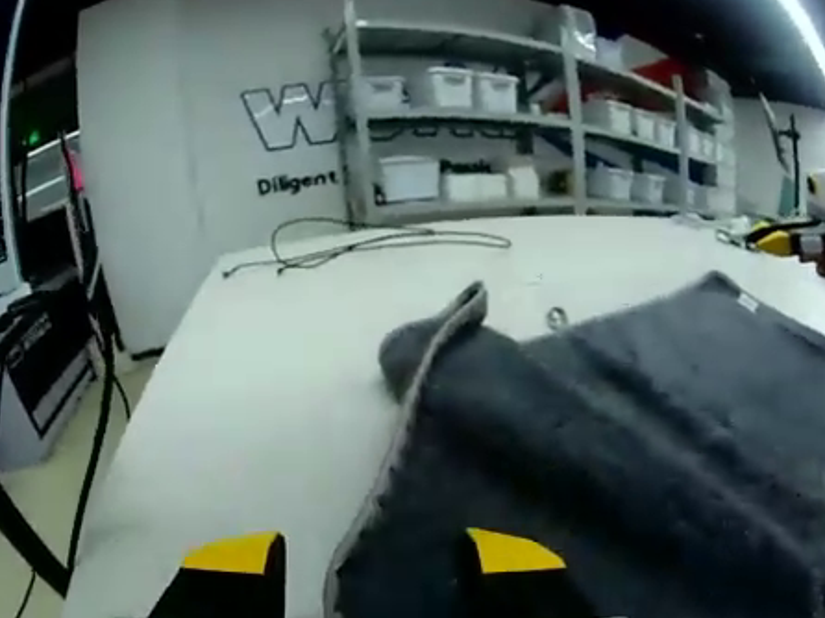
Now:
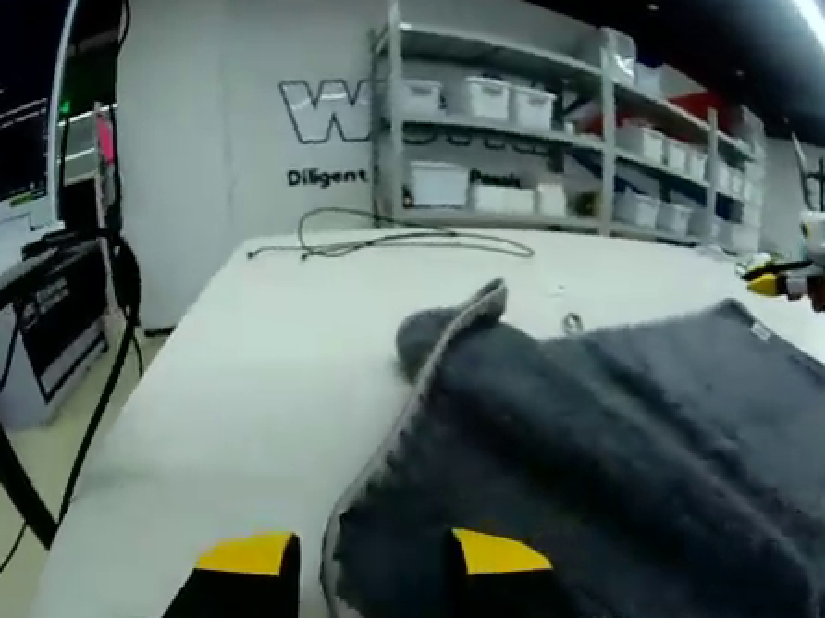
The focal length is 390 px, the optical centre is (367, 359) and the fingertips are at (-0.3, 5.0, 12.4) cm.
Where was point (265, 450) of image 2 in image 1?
[257, 489]
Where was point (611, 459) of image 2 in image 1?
[600, 466]
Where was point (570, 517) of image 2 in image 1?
[560, 528]
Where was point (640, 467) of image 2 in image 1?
[631, 470]
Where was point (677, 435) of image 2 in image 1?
[669, 430]
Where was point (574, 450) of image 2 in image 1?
[562, 459]
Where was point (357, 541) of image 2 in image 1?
[356, 591]
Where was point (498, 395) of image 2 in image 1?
[484, 406]
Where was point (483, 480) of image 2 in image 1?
[471, 497]
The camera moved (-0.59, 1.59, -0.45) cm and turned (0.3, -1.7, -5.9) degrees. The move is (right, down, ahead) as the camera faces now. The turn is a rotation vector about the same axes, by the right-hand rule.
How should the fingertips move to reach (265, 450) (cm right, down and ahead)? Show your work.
Same point in image 1: (257, 489)
Lens distortion: too large to triangulate
Depth by eye ~ 20.6 cm
Right of the camera ~ -5.6 cm
Down from the camera ~ 5.0 cm
Offset = (right, down, depth) - fingertips = (-5.6, 5.0, 20.6) - (-0.3, 5.0, 12.4) = (-5.3, 0.0, 8.2) cm
Would the fingertips close on that exact spot? no
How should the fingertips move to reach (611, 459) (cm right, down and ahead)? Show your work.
Same point in image 1: (600, 466)
Lens distortion: too large to triangulate
Depth by eye ~ 14.9 cm
Right of the camera ~ 11.1 cm
Down from the camera ~ 4.6 cm
Offset = (right, down, depth) - fingertips = (11.1, 4.6, 14.9) - (-0.3, 5.0, 12.4) = (11.4, -0.4, 2.5) cm
Would the fingertips close on that exact spot? no
